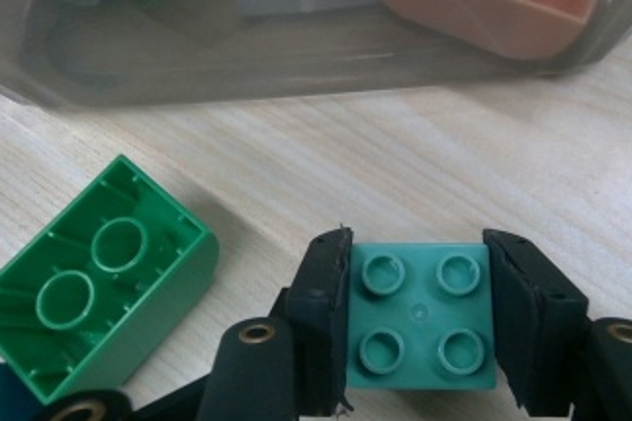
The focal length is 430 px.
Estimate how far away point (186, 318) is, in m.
0.114
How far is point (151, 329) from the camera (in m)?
0.101
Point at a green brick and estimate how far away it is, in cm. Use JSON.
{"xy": [75, 312], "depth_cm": 9.8}
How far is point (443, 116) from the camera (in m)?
0.128
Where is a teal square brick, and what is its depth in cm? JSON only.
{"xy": [419, 324], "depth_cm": 8.7}
